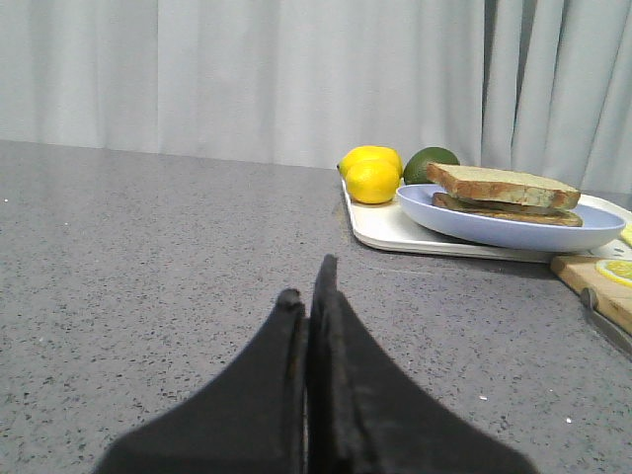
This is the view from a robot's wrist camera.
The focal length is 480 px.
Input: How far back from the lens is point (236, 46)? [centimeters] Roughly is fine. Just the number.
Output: 73
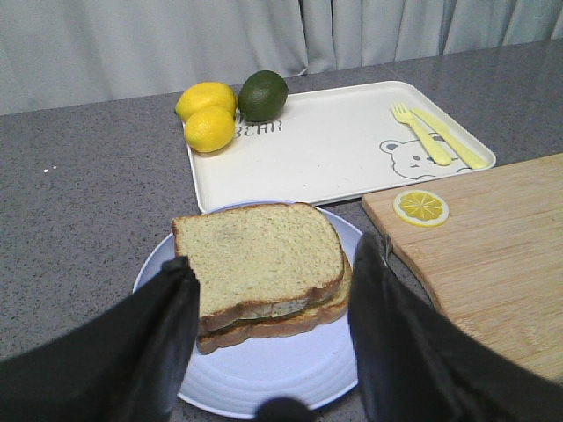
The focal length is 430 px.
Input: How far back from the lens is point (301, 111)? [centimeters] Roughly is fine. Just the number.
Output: 68
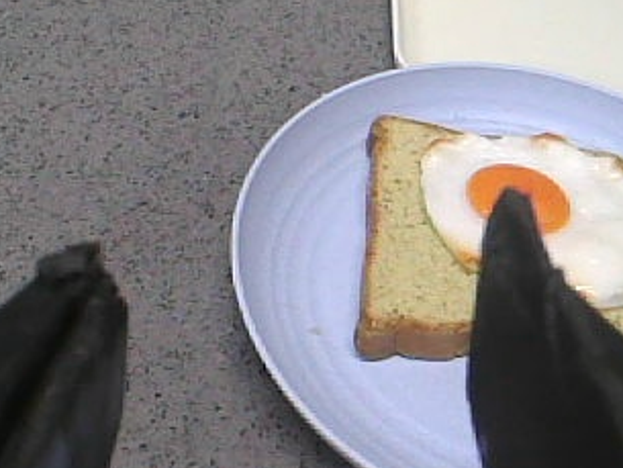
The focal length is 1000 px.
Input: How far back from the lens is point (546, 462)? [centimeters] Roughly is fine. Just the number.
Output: 10
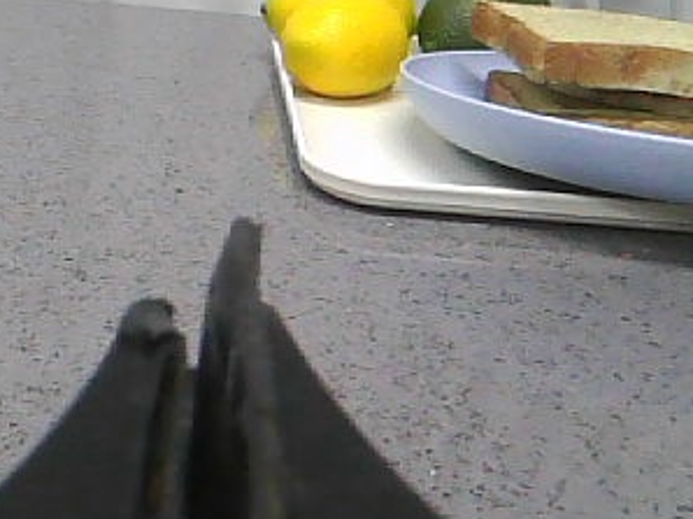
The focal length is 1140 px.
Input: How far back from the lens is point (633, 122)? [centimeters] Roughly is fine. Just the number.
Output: 50
